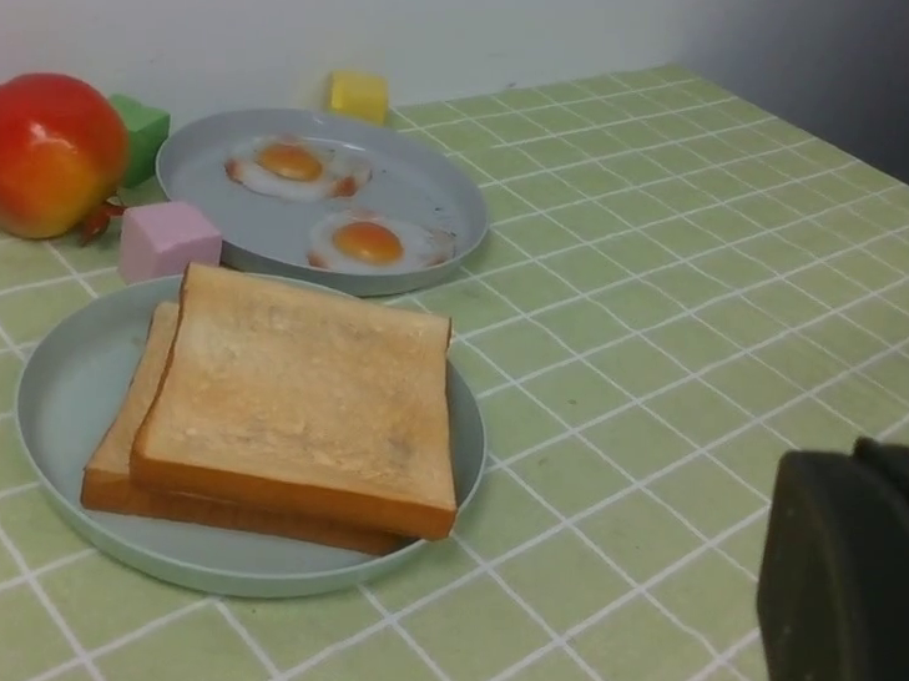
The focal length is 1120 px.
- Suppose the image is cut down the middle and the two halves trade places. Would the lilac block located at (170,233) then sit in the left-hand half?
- no
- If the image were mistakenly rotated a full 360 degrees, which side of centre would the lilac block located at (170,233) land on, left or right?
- left
